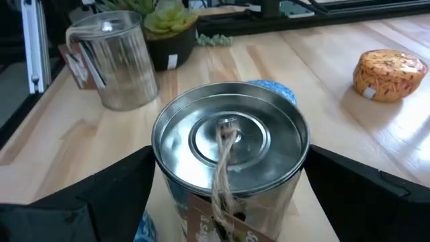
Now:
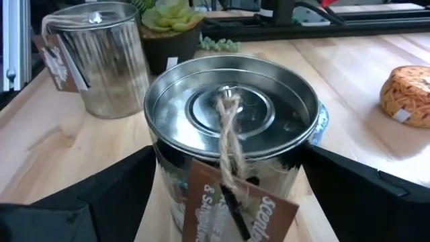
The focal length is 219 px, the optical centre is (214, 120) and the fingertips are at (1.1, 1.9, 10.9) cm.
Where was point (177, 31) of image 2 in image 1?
[175, 31]
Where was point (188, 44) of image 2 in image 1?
[186, 43]
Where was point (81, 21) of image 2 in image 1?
[96, 30]
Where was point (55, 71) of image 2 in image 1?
[77, 73]
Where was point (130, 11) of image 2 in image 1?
[135, 18]
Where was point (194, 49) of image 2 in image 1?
[191, 46]
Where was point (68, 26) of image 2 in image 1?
[86, 36]
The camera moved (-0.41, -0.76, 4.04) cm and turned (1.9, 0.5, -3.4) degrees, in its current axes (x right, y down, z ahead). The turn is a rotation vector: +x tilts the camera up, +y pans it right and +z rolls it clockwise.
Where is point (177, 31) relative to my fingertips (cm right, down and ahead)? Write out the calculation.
Match in image 1: (175, 31)
Lens distortion: small
Corrected for the turn = (175, 31) rotated by (-1.9, -0.5, 3.4) degrees = (179, 37)
Shift in y = 37 - 31 = 6 px, too small to triangulate
Depth by eye ~ 24.9 cm
Right of the camera = (x - centre x) * depth / focal length = (177 - 214) * 24.9 / 219 = -4.2 cm
Down from the camera = (y - centre y) * depth / focal length = (31 - 120) * 24.9 / 219 = -10.1 cm
From the fingertips = (right, down, depth) - fingertips = (-4.2, -10.1, 24.9) - (1.1, 1.9, 10.9) = (-5.3, -12.0, 14.0) cm
Would closing now pinch that exact spot? no
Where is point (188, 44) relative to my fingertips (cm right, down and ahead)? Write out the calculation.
Match in image 1: (186, 43)
Lens distortion: small
Corrected for the turn = (186, 43) rotated by (-1.9, -0.5, 3.4) degrees = (189, 49)
Shift in y = 49 - 44 = 5 px, too small to triangulate
Depth by eye ~ 26.7 cm
Right of the camera = (x - centre x) * depth / focal length = (188 - 214) * 26.7 / 219 = -3.2 cm
Down from the camera = (y - centre y) * depth / focal length = (44 - 120) * 26.7 / 219 = -9.3 cm
From the fingertips = (right, down, depth) - fingertips = (-3.2, -9.3, 26.7) - (1.1, 1.9, 10.9) = (-4.3, -11.2, 15.8) cm
Would closing now pinch that exact spot? no
